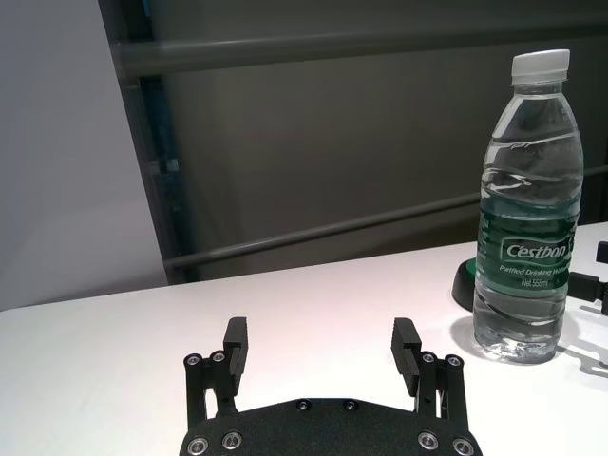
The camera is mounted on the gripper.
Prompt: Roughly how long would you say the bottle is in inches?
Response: 8.9

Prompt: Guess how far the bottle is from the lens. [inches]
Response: 9.6

